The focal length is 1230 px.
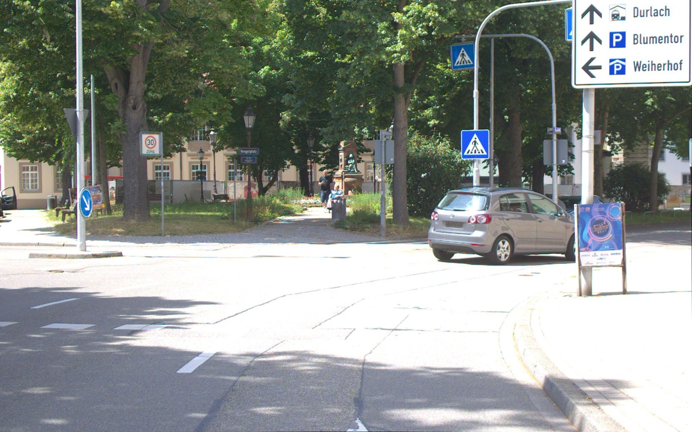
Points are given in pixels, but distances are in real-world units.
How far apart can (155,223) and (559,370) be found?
1102 inches

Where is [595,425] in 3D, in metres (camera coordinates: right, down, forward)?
(1.59, 1.34, 7.81)

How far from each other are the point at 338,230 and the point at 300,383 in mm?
29467

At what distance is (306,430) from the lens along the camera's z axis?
798 centimetres

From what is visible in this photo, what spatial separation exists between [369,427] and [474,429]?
69cm

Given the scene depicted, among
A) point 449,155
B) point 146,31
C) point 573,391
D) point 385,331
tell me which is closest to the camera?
point 573,391

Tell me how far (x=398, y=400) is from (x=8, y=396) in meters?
2.90

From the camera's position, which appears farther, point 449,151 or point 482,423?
point 449,151

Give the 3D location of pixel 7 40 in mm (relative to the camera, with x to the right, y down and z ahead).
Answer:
(-9528, -4815, 34952)

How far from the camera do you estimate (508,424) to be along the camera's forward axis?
8231 millimetres

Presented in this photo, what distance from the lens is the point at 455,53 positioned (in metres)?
41.1

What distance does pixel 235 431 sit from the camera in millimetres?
7943

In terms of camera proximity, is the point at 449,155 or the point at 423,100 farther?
the point at 449,155

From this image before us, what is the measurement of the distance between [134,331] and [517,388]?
5148 millimetres

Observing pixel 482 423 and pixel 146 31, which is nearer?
pixel 482 423

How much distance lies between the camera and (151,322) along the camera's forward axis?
47.2 ft

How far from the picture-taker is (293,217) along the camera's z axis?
46018mm

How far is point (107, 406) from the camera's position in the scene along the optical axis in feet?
28.9

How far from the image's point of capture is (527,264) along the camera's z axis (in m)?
25.3

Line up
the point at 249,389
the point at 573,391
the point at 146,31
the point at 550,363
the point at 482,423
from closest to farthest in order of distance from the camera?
the point at 482,423 → the point at 573,391 → the point at 249,389 → the point at 550,363 → the point at 146,31

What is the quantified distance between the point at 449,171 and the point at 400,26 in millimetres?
7523

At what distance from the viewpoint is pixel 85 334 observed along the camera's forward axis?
13102mm

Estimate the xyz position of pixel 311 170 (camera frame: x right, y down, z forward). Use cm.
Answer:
(-201, -256, 7729)
